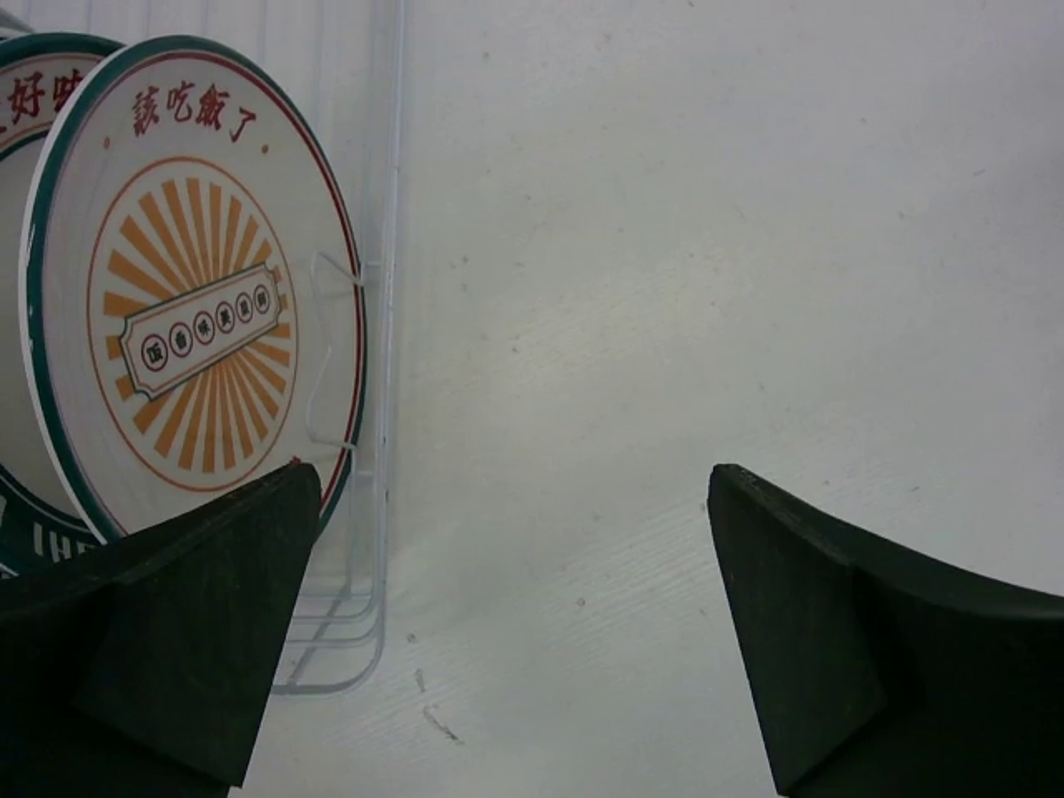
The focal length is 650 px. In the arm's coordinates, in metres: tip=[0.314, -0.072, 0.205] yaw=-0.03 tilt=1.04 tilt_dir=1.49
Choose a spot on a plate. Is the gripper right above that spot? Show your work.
Plate: at (193, 308)
Where the gripper would land: (490, 494)
Offset right in the image ≈ -0.108 m
Offset up in the image ≈ 0.062 m
Image right, in the arm's axes = (cos(yaw), sin(yaw)) = (cos(-0.03), sin(-0.03)) = (1.000, -0.030)
Image up, in the arm's axes = (-sin(yaw), cos(yaw)) = (0.030, 1.000)
Move = offset right · image right + offset up · image up = -0.108 · (1.000, -0.030) + 0.062 · (0.030, 1.000) = (-0.106, 0.065) m
New position = tip + move = (0.314, -0.072) + (-0.106, 0.065) = (0.208, -0.007) m
Length of the move = √((-0.106)² + 0.065²) = 0.124 m
Lined up (within 0.02 m)? 0.124 ≥ 0.02, so no
